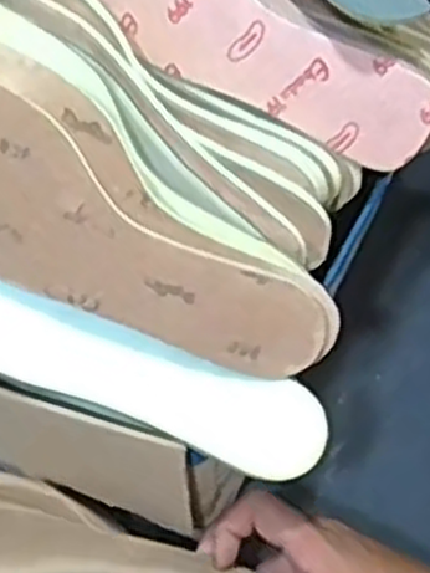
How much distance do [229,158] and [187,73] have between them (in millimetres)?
63

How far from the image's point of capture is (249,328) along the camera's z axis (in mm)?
462

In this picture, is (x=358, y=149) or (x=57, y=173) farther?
(x=358, y=149)

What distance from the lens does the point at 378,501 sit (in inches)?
25.42

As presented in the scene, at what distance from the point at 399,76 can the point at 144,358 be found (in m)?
0.197

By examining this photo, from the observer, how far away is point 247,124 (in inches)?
20.56

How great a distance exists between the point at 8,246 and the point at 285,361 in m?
0.148

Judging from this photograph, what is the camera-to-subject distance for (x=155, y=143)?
1.621 feet

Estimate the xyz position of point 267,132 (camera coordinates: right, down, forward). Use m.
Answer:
(0.028, -0.084, 0.521)

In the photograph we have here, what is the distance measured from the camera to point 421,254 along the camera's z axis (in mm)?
757

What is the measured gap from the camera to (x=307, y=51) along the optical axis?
1.654 feet

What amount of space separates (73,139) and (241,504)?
23.0cm

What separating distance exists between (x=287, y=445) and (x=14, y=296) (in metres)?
0.160

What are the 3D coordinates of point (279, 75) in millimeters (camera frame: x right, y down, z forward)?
(34, -113, 515)

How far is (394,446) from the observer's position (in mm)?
655

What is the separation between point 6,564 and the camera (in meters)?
0.488

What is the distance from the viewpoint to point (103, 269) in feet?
1.497

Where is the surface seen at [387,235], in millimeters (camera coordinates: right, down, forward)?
(139, -41, 775)

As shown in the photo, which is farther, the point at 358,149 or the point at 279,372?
the point at 358,149

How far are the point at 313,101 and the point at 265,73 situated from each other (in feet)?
0.099
